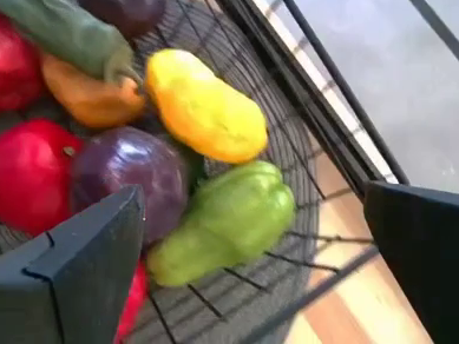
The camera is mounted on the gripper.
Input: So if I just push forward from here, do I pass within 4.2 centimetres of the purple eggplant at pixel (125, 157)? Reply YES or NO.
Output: NO
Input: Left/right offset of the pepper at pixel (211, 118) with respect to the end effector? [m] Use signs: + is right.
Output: -0.016
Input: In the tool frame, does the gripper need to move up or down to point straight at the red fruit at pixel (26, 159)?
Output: down
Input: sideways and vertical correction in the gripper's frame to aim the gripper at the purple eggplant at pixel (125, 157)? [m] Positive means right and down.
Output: -0.061, 0.026
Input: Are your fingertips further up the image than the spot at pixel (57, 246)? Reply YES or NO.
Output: YES
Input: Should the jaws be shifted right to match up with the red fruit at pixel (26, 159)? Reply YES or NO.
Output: NO
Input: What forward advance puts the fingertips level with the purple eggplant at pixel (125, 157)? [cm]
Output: 8.7
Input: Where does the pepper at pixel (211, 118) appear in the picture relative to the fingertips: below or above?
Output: above
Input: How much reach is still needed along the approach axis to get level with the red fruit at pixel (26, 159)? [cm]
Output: 10.1
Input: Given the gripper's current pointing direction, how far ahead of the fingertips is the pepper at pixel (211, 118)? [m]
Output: 0.121
